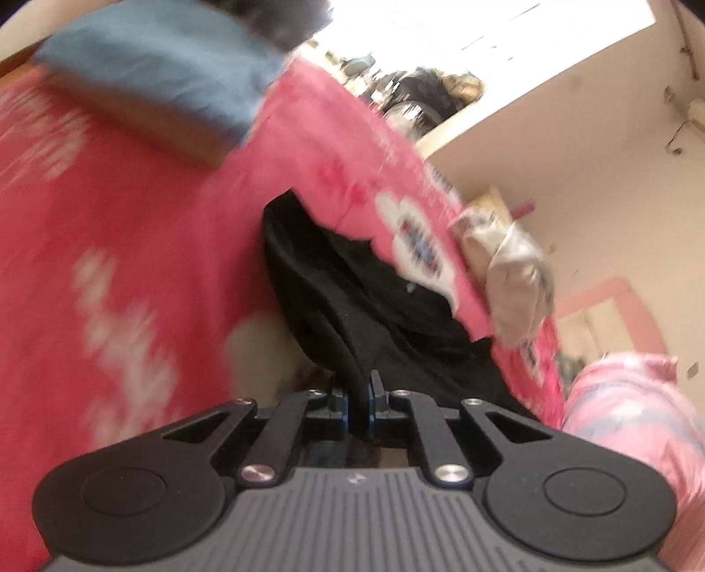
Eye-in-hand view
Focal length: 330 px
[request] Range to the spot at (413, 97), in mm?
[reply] 1918 mm
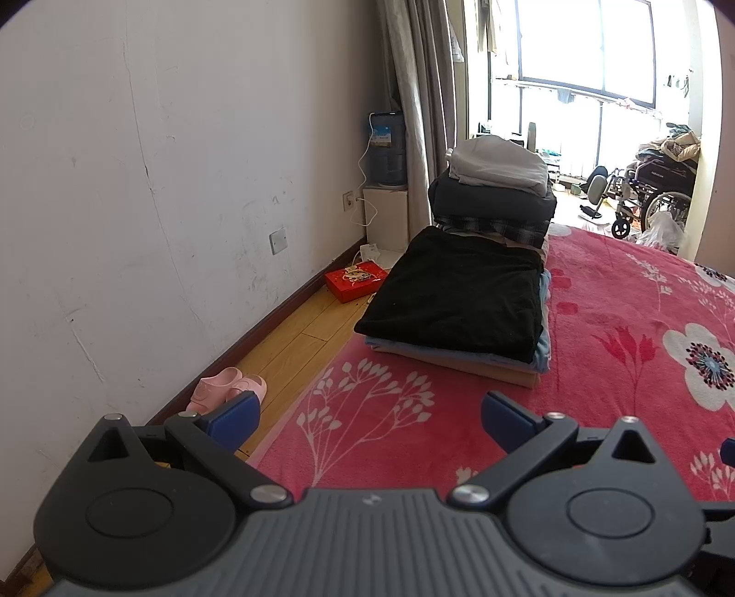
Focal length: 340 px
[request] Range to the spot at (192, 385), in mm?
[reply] 1024 mm
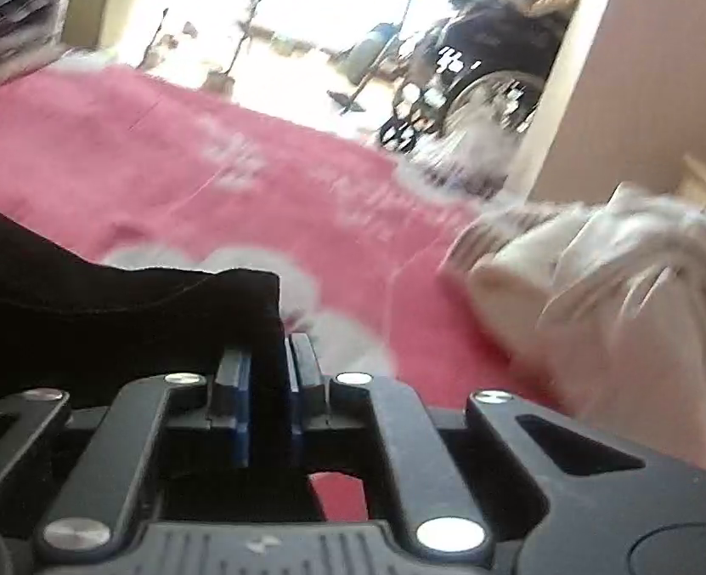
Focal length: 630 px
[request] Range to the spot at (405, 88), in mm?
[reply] 2303 mm
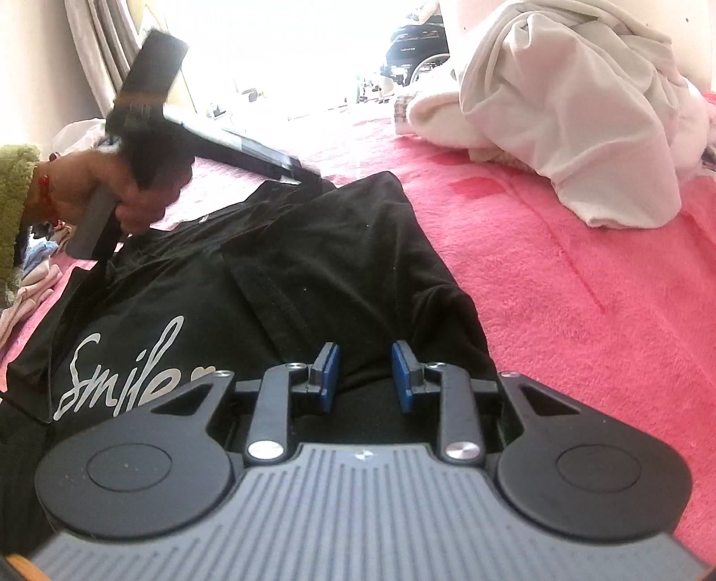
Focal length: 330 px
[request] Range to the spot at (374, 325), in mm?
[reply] 141 mm
